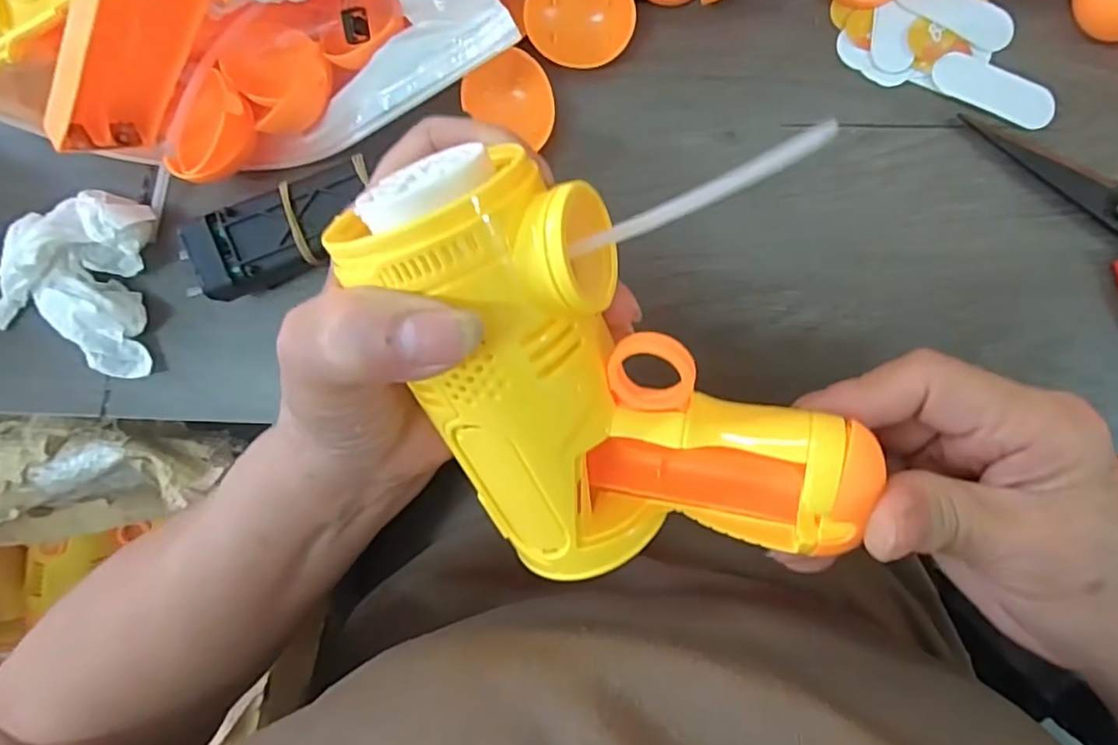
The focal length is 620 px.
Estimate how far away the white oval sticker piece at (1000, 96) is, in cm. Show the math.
Opposite edges: (933, 64), (1054, 116)
Actual span ≈ 5.4 cm
Span in pixels = sqrt((1054 - 933)^2 + (116 - 64)^2) = 132 px
Depth = focal length * actual span / span in pixels = 620 * 5.4 / 132 = 25.4 cm
